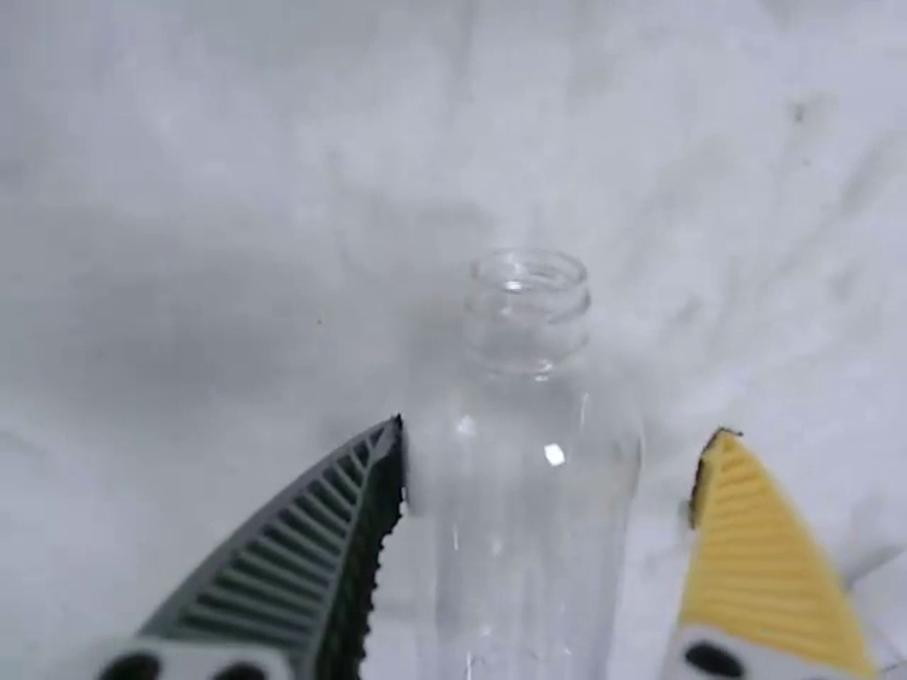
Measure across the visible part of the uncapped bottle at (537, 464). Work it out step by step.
Actual span: about 5.0 cm
Edges: (411, 464), (639, 464)
Span in the image = 639 - 411 = 228 px
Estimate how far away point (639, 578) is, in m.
0.160
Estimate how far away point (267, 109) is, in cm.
11.0
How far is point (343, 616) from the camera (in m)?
0.087
